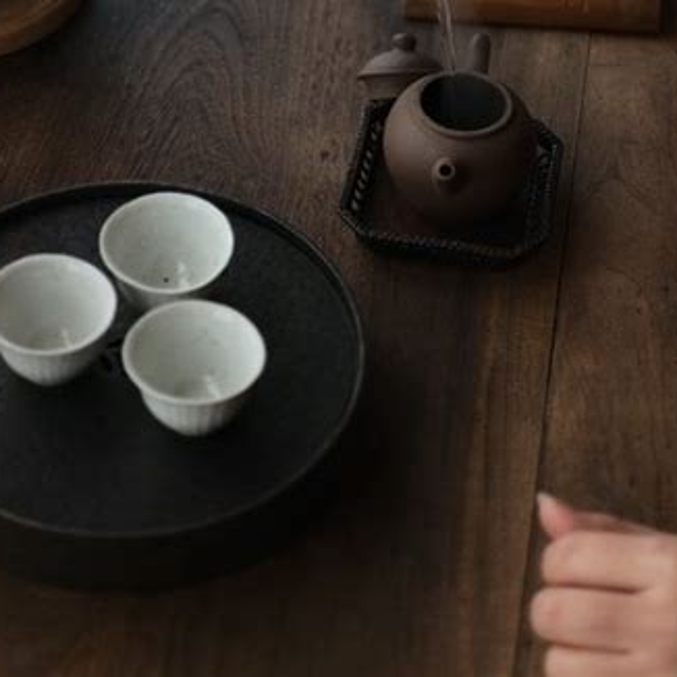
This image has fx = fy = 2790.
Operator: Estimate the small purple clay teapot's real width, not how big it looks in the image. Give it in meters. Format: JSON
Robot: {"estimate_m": 0.09}
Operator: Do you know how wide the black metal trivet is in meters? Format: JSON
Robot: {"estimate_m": 0.12}
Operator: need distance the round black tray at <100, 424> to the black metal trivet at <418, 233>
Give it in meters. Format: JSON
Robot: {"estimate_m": 0.24}
